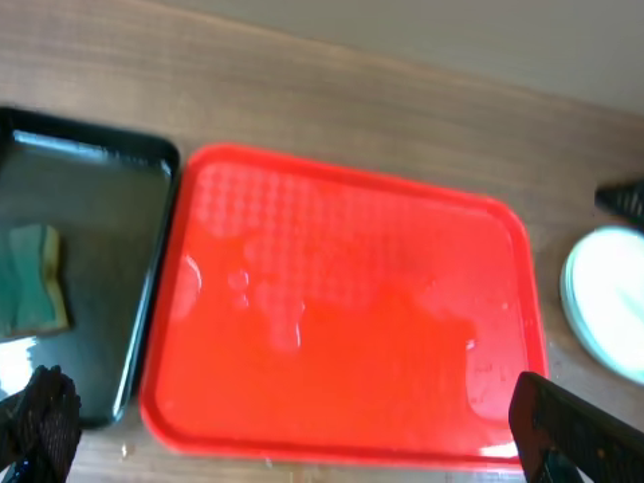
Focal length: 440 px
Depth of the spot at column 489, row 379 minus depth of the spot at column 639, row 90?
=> approximately -21.2 centimeters
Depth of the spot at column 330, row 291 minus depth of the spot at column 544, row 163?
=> approximately -16.9 centimeters
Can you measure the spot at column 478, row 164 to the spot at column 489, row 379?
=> approximately 27.1 centimeters
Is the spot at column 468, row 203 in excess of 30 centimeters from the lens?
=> yes
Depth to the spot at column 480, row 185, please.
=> approximately 56.6 centimeters
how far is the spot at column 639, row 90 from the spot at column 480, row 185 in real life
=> approximately 33.2 centimeters
